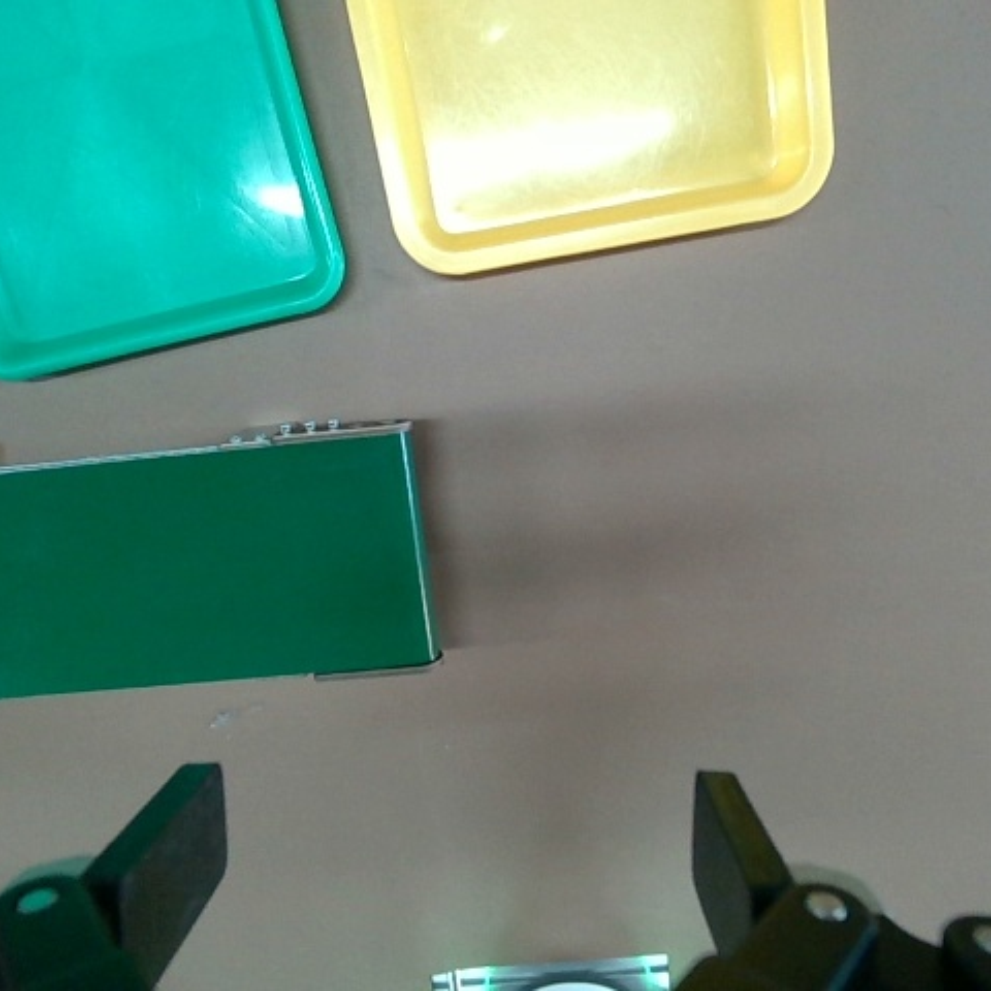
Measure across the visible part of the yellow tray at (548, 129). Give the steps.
Physical span ≈ 26.9 cm
Edges: (376, 137), (830, 137)
Apparent span = 830 - 376 = 454 px
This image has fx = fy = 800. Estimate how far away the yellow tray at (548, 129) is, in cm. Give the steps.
Distance from the camera = focal length · physical span / apparent span = 800 · 26.9 / 454 = 47.4 cm
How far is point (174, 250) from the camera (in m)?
0.510
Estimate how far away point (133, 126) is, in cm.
49.0
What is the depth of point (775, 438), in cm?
54.2
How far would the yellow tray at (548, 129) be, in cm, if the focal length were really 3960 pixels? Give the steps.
Distance from the camera = focal length · physical span / apparent span = 3960 · 26.9 / 454 = 234.6 cm
